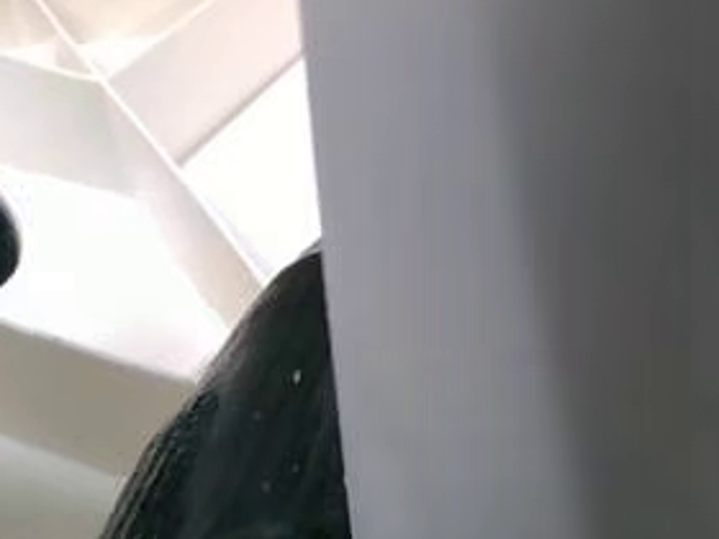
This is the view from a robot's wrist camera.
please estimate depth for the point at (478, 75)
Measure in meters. It's about 0.052 meters away.
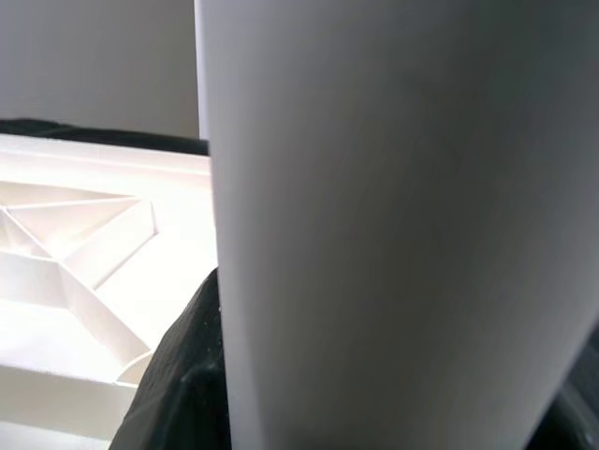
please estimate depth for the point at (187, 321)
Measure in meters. It's about 0.071 meters away.
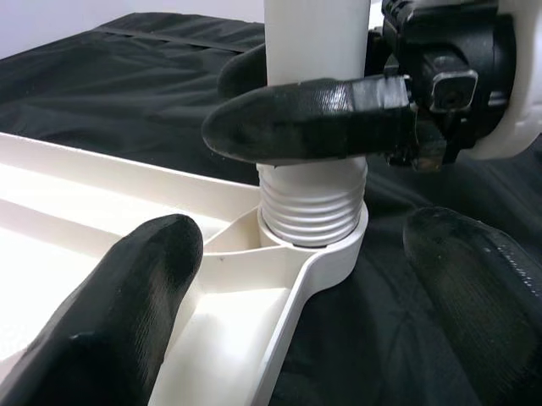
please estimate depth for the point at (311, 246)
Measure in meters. It's about 0.157 meters away.
